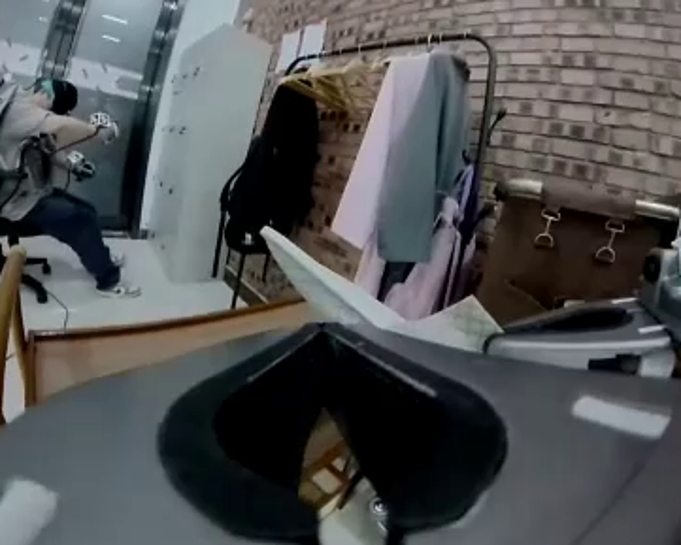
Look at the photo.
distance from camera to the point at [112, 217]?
2186 mm
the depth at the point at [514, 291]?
481 mm
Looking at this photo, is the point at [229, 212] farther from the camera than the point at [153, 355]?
yes
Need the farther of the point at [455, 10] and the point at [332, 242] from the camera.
the point at [332, 242]
